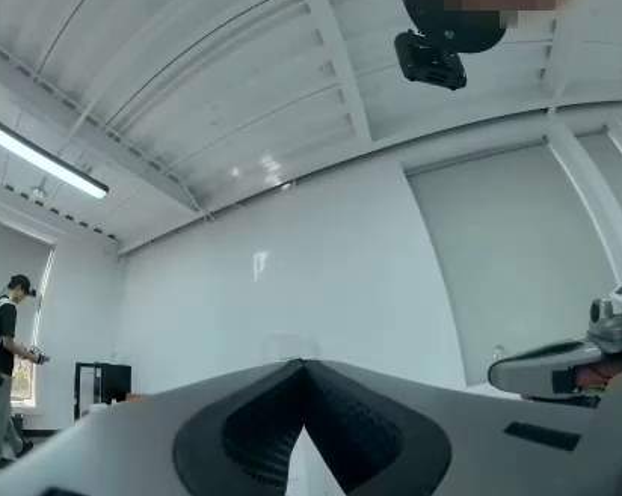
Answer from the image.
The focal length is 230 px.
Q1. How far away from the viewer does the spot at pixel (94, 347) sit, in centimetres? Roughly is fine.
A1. It's about 220 centimetres away.

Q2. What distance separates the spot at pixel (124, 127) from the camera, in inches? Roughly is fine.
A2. Maybe 57 inches.

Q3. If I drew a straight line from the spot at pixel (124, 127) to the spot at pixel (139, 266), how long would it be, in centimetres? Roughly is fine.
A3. My estimate is 210 centimetres.

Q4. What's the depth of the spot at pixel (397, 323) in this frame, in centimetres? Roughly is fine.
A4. The spot at pixel (397, 323) sits about 146 centimetres away.

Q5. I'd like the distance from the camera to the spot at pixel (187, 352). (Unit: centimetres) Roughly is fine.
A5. The spot at pixel (187, 352) sits about 197 centimetres away.

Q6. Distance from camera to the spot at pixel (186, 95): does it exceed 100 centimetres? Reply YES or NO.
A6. YES

